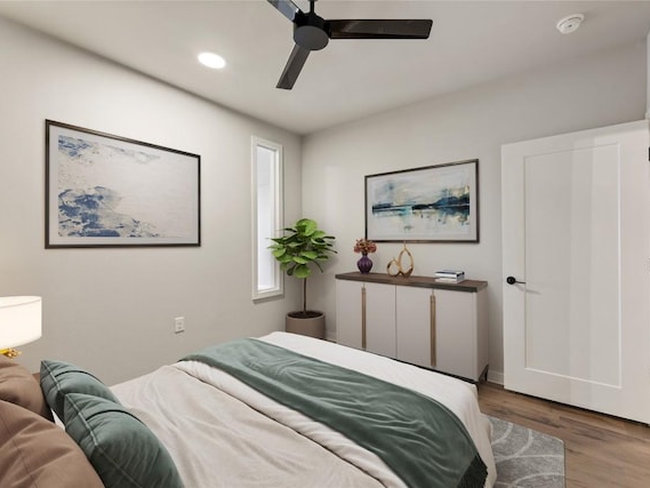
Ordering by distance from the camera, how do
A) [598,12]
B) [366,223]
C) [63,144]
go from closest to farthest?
[598,12] → [63,144] → [366,223]

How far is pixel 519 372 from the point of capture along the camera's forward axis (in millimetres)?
2522

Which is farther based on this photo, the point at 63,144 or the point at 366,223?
the point at 366,223

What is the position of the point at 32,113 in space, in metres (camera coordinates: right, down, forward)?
(-1.91, -0.85, 2.21)

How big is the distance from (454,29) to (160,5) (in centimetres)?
184

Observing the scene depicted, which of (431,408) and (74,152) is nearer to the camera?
(431,408)

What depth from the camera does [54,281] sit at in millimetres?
2309

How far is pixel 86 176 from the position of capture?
2462 millimetres

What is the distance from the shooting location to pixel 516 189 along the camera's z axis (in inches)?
99.4

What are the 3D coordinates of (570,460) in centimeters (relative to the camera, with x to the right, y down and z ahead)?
(140, 123, 176)

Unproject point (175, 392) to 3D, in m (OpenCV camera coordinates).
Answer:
(-0.68, 0.68, 1.50)

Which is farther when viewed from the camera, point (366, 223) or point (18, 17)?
point (366, 223)

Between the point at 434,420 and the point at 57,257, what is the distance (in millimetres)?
2595

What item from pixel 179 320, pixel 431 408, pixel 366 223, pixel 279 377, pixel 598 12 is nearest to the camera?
pixel 431 408

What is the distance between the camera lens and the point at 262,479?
97 cm

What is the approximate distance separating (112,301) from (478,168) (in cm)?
328

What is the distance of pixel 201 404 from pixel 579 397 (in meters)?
2.58

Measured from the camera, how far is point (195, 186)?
311cm

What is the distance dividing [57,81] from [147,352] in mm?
2108

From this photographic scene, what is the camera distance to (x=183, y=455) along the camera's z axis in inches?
42.0

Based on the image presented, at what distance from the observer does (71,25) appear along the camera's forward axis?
7.14 feet

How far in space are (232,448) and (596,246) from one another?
2606mm

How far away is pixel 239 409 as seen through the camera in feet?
4.40
